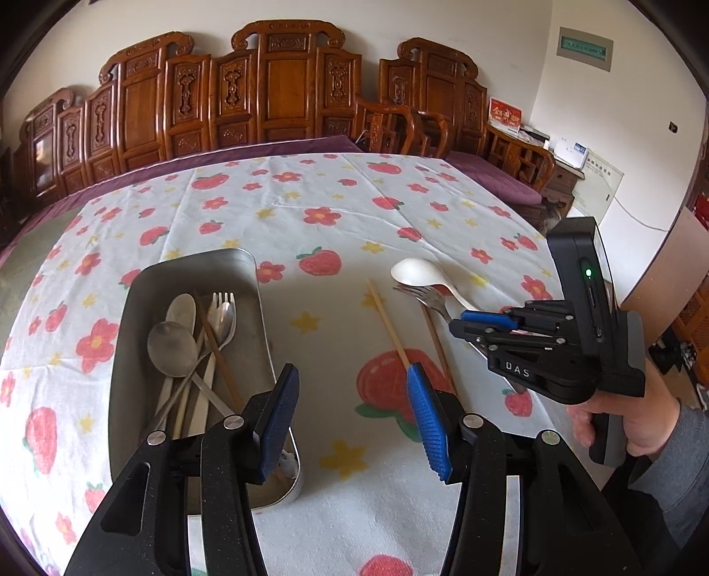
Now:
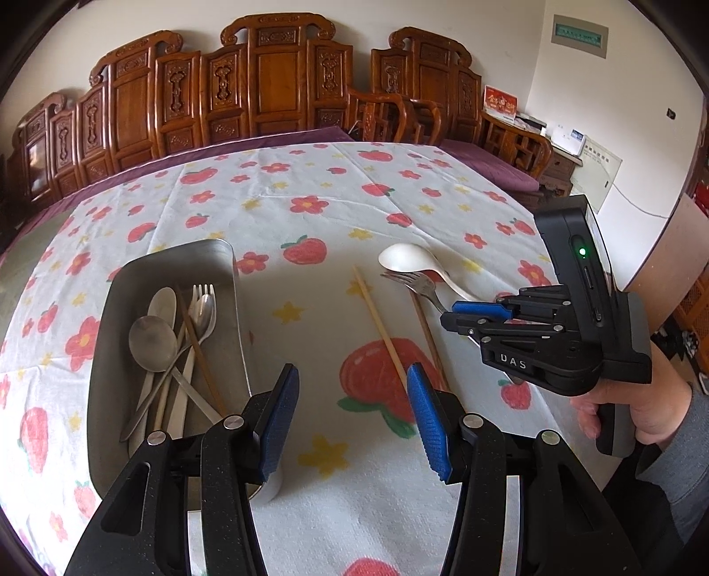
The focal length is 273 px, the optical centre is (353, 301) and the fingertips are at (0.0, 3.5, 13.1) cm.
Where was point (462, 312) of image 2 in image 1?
[470, 321]
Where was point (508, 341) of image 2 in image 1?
[513, 351]
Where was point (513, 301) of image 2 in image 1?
[519, 313]
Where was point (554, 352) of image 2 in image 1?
[555, 362]
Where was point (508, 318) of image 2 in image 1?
[513, 329]
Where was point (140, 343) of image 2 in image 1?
[159, 348]
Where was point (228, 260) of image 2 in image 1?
[249, 270]
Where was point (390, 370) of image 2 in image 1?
[404, 379]
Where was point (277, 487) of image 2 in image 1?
[299, 488]
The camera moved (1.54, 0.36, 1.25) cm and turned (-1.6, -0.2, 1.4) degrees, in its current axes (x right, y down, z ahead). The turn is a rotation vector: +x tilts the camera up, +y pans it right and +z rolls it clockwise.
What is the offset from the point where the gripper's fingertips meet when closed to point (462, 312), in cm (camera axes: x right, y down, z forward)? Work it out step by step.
Match in image 1: (470, 321)
Lens distortion: small
With the camera's turn undone = (470, 321) rotated by (1.6, 0.2, -1.4) degrees = (471, 311)
Disparity in x = 471 - 462 = 9 px, too small to triangulate
Depth ~ 22.9 cm
Right of the camera ~ 9.6 cm
Down from the camera ~ 1.0 cm
From the fingertips = (right, down, depth) - fingertips = (9.6, 1.0, 22.9) - (0.0, 3.5, 13.1) = (9.6, -2.5, 9.8) cm
If I closed now, would that point be between the fingertips? no
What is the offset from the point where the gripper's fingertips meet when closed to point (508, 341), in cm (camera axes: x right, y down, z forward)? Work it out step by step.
Match in image 1: (513, 351)
Lens distortion: too large to triangulate
Depth ~ 15.9 cm
Right of the camera ~ 10.3 cm
Down from the camera ~ 2.7 cm
From the fingertips = (right, down, depth) - fingertips = (10.3, 2.7, 15.9) - (0.0, 3.5, 13.1) = (10.3, -0.8, 2.8) cm
If I closed now, would that point be between the fingertips? no
